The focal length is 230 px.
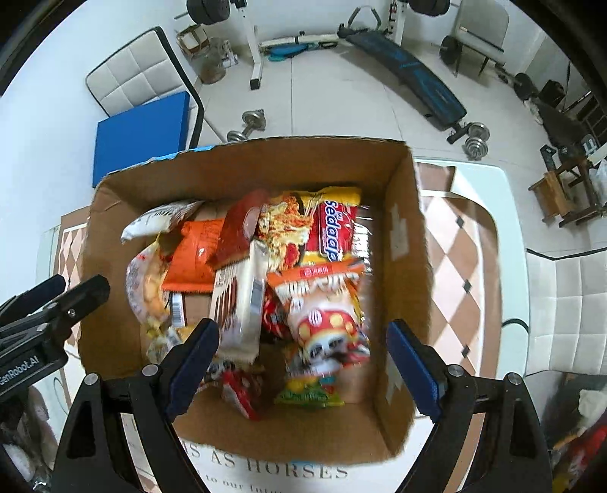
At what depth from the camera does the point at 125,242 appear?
24.7 centimetres

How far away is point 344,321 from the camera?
0.182 meters

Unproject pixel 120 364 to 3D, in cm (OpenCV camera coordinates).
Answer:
(-23.9, 14.2, 21.7)

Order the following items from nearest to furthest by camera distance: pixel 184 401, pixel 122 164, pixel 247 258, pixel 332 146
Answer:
pixel 184 401 → pixel 332 146 → pixel 247 258 → pixel 122 164

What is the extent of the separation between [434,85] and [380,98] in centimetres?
36.0

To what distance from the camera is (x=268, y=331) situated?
9.35 inches

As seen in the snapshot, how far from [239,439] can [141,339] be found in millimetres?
215

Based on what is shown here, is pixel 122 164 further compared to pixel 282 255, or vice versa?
pixel 122 164

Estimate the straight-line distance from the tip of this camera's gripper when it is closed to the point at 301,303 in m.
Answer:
0.047

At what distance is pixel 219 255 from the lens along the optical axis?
0.756 feet

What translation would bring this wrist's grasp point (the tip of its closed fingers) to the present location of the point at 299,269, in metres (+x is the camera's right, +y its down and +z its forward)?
(-0.003, -0.027, 0.062)

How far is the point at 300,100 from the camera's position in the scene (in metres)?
1.160

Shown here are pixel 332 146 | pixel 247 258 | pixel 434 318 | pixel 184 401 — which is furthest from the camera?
pixel 434 318

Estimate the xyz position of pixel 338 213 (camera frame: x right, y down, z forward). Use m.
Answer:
(0.036, -0.042, 0.221)

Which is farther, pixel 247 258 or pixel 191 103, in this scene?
pixel 191 103

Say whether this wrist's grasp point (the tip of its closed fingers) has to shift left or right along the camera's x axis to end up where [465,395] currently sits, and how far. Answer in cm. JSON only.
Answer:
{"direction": "right", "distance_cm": 5.2}

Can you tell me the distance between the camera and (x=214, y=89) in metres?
1.276

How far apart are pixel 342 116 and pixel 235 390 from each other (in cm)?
131.7

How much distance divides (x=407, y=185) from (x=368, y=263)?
0.104m

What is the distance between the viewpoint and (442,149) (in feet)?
3.324

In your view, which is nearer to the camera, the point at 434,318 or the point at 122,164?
the point at 434,318

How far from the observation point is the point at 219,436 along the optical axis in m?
0.148

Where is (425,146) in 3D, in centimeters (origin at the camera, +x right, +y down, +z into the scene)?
(66.8, -59.6, 102.5)

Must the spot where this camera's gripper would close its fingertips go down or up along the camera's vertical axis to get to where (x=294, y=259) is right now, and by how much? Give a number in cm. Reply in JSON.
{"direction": "up", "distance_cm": 3.4}

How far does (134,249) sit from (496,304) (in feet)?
1.628

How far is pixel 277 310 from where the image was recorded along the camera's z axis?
225 mm

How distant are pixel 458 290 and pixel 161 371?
29.6 cm
